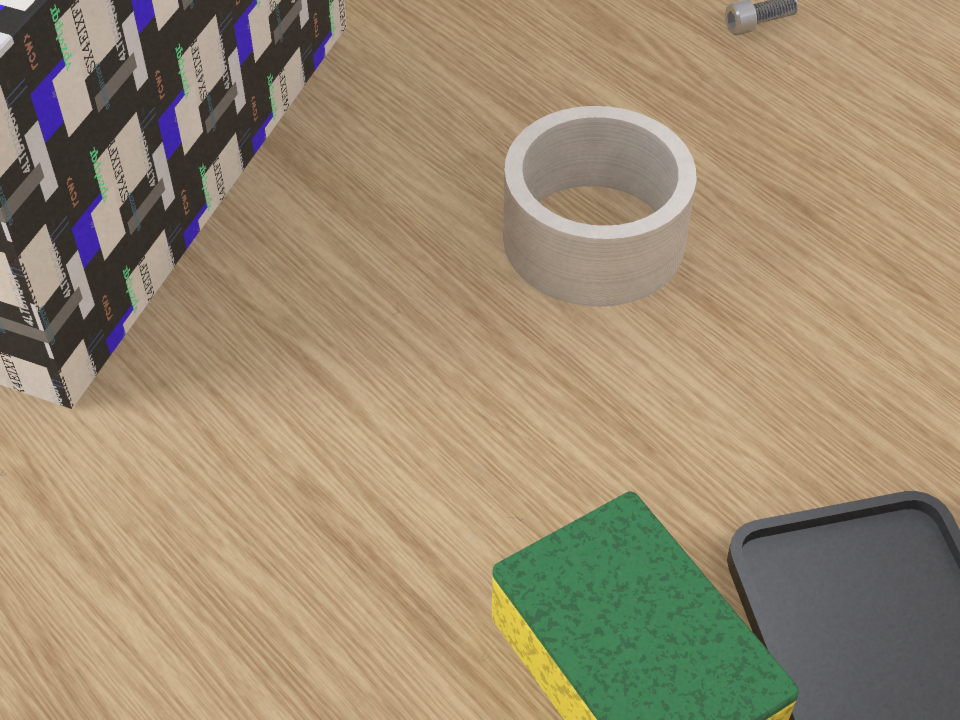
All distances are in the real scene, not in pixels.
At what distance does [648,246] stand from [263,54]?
0.751ft

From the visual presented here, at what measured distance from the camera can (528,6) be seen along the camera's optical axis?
86.2 cm

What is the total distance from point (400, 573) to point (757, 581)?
15.1cm

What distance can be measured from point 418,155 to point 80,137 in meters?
0.22

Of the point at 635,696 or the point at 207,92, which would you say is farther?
the point at 207,92

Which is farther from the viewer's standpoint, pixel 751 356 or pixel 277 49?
pixel 277 49

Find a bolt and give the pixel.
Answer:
(756, 14)

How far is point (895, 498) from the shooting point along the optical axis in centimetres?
63.0

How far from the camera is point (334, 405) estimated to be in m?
0.67

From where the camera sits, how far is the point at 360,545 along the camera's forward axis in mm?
626

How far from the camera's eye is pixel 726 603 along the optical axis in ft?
1.84

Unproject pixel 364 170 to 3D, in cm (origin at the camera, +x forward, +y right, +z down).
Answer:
(77.3, -6.2, -10.1)

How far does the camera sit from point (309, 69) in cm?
81.5

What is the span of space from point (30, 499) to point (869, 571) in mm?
366

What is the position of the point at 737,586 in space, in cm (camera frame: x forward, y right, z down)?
(61.0, 10.8, 9.5)

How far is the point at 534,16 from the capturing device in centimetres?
85.6

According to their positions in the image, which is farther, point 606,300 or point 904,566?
point 606,300

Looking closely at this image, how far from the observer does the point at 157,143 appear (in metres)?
0.67
